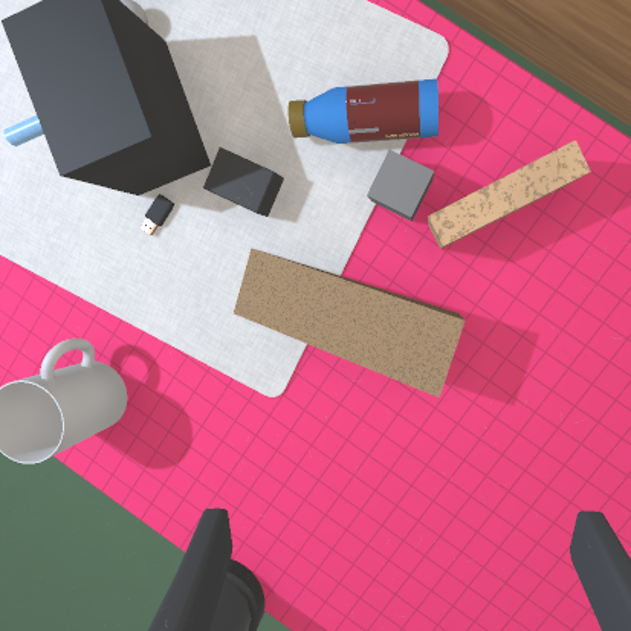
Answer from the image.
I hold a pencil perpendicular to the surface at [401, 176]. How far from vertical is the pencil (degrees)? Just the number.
0
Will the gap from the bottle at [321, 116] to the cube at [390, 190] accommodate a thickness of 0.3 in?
yep
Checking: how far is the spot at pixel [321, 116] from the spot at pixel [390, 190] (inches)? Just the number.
3.3
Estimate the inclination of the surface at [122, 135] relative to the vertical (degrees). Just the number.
90
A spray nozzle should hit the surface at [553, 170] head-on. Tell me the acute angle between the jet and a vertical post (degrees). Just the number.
0
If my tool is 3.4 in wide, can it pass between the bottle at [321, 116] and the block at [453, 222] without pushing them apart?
nope
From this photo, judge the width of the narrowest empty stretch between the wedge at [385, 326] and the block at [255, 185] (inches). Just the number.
1.2
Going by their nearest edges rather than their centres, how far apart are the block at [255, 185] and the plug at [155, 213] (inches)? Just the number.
1.7
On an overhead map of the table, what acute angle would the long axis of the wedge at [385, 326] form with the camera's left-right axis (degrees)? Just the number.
17
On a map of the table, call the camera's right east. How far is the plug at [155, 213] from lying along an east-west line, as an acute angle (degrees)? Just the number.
55
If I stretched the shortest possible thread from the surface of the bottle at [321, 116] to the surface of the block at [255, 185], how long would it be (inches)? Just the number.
1.3
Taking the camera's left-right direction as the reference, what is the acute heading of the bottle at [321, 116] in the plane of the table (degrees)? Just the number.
3
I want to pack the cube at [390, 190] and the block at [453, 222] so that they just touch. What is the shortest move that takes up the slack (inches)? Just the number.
0.5
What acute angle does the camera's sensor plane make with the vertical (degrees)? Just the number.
77
